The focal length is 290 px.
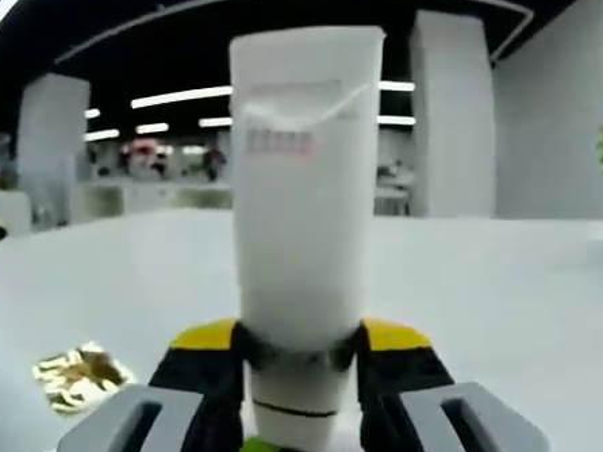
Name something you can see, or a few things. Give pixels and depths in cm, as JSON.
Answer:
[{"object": "upright matte white tube", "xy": [303, 211], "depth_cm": 8.3}]

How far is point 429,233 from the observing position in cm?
64.8

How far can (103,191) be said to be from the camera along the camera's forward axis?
9.015 ft

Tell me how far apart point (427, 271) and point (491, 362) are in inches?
8.84

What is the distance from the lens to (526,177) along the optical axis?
2.499 meters

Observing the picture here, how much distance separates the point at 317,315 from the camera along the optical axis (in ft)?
0.301

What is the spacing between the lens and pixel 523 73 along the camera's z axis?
223.7 cm

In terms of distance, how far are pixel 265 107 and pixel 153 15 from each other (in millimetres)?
3423

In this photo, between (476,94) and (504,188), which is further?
(504,188)

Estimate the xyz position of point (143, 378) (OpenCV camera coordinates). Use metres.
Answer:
(-0.106, 0.106, 0.154)

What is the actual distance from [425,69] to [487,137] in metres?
0.872

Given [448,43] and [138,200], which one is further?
[138,200]

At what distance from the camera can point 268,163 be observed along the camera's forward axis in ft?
0.267

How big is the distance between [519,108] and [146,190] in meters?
4.335

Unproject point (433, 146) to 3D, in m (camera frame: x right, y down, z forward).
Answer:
(1.196, -0.694, 2.332)

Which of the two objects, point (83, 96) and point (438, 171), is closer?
point (438, 171)

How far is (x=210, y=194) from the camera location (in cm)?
270.0

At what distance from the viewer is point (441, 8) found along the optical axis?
6.730 ft
